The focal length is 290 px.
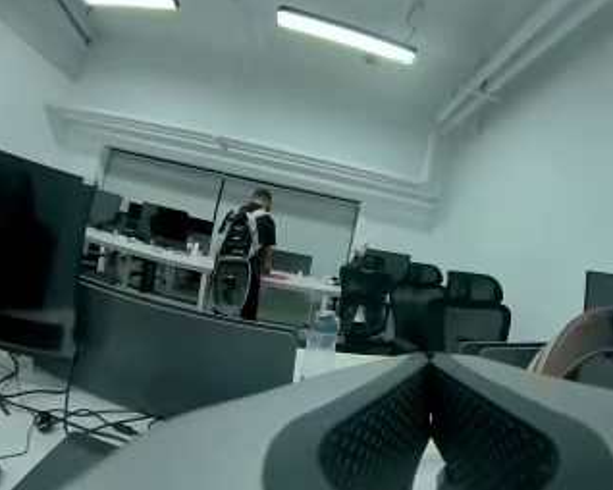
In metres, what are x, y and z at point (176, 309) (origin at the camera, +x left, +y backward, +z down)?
(0.263, -0.612, 0.128)

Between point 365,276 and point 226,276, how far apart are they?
1.200m

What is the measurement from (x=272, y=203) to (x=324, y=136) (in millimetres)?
1066

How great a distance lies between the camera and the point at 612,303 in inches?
16.88

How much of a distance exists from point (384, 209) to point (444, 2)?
2430 millimetres

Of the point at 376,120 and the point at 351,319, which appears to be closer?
the point at 351,319

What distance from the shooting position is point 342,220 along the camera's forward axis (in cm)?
376.6

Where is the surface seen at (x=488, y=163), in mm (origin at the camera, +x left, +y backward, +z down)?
(-1724, -2366, -802)

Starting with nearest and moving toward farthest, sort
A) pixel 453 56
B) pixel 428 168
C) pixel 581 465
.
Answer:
1. pixel 581 465
2. pixel 453 56
3. pixel 428 168

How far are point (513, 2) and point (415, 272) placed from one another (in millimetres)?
2428

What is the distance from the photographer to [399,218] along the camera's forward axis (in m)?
3.574

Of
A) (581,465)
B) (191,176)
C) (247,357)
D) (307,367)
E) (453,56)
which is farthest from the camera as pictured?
(191,176)

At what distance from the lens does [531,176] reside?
5.587ft

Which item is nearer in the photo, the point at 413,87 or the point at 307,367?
the point at 307,367

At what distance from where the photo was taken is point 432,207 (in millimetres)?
3519

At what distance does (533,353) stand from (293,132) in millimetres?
3470

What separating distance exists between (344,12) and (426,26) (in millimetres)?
829

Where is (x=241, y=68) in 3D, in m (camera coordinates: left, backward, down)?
(0.957, -3.529, -2.182)

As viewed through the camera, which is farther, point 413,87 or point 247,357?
point 413,87

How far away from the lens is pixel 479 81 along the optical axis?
1.949 m

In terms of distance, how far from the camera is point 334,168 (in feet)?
10.184

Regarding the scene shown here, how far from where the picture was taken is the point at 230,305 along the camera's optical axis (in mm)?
2495

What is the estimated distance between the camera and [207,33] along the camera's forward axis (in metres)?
3.229
